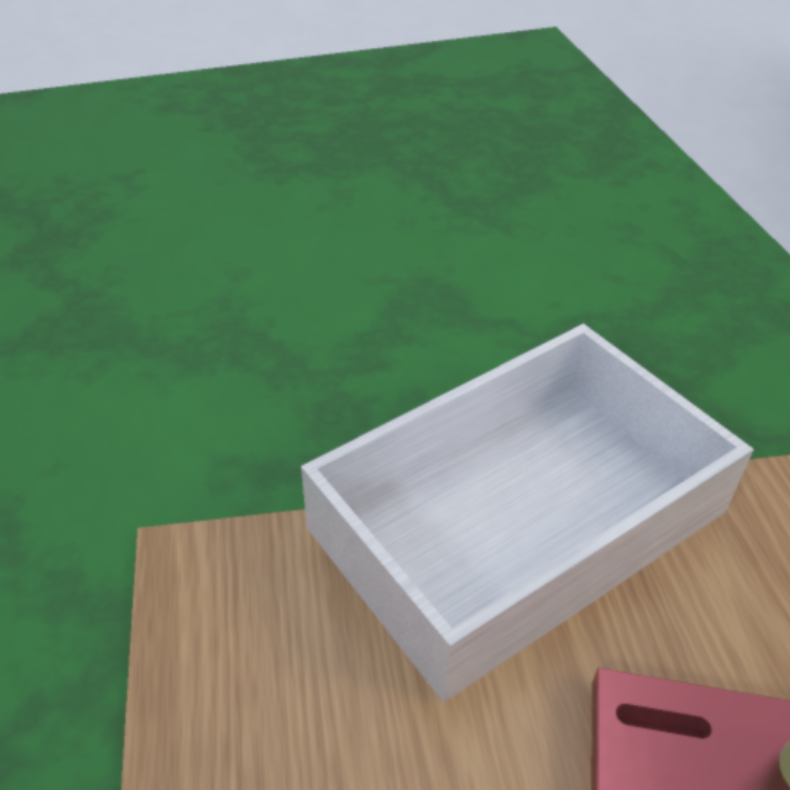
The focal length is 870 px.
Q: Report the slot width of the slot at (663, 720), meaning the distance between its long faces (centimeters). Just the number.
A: 0.7
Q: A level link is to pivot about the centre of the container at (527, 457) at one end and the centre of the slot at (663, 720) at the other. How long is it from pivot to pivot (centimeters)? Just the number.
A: 9.5
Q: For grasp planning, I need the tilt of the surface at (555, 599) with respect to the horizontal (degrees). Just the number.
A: 90
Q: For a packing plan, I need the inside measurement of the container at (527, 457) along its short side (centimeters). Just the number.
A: 8.0
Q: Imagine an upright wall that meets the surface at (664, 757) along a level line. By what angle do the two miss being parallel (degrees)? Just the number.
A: 90
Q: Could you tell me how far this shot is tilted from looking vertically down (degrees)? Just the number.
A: 46
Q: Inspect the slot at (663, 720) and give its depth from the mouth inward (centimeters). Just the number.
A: 1.0
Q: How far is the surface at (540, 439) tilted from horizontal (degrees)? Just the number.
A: 0
